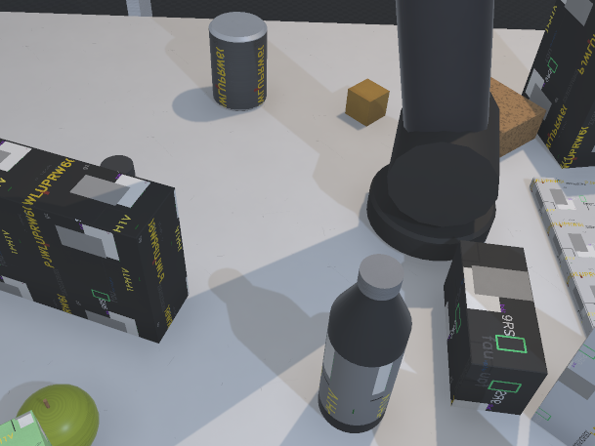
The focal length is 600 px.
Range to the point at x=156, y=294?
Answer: 0.52 metres.
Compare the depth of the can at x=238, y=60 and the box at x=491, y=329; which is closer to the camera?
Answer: The box.
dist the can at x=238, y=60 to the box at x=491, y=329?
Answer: 0.46 metres.
